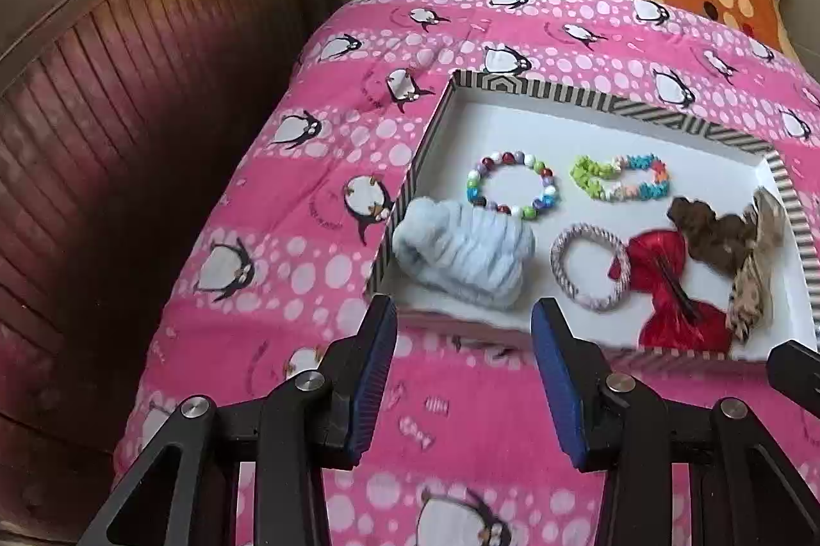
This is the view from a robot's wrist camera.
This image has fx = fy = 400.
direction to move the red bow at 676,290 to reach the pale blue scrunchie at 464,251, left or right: left
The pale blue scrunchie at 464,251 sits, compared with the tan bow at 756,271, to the left in the photo.
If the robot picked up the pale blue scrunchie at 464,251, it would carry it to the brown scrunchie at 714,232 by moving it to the right in the frame.
